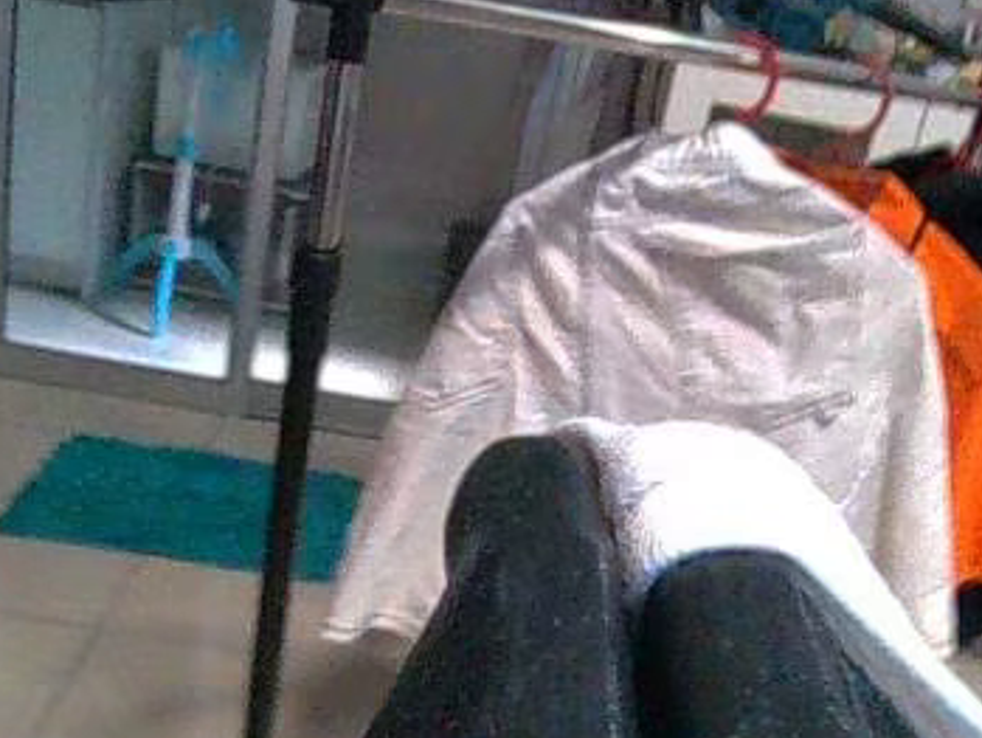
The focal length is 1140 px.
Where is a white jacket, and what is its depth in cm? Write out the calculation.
Position in the image: (668, 283)
Edges: (412, 378), (941, 391)
Span in pixels = √((941 - 412)² + (391 - 378)²) = 529 px
Physical span ≈ 41.4 cm
Distance = focal length × physical span / span in pixels = 1140 × 41.4 / 529 = 89.2 cm
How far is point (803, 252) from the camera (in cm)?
86.0
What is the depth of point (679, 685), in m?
0.068
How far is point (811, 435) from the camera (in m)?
0.878
